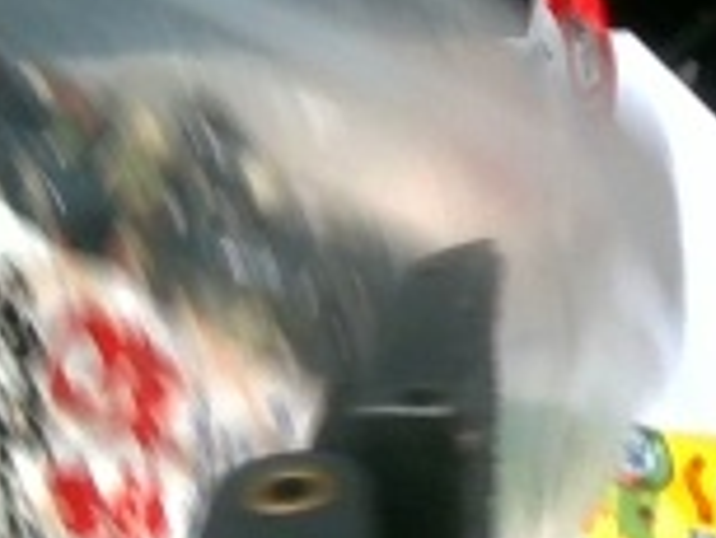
Say the depth of the spot at pixel <16, 133>. It's roughly 18.1 cm from the lens.
From the camera's point of view, how much farther is the spot at pixel <680, 152> than the spot at pixel <432, 311>? 54.5 cm farther.
Depth of the spot at pixel <114, 77> from the viewer? It's about 17.4 cm away.
What depth would a depth sensor at the camera report for the spot at pixel <699, 7>? It's about 169.3 cm away.
